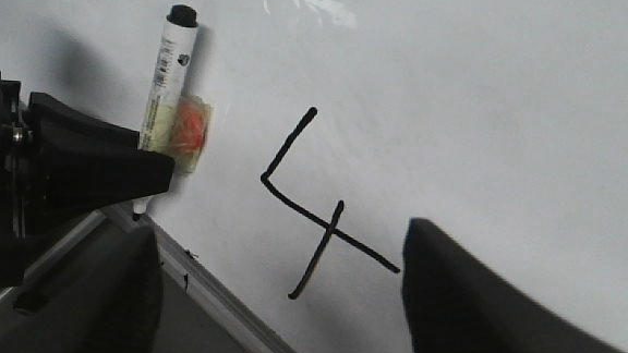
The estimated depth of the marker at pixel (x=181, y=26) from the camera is 10.6 inches.
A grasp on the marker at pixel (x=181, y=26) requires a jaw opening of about 0.6 inches.
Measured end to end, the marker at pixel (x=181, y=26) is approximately 3.1 inches.
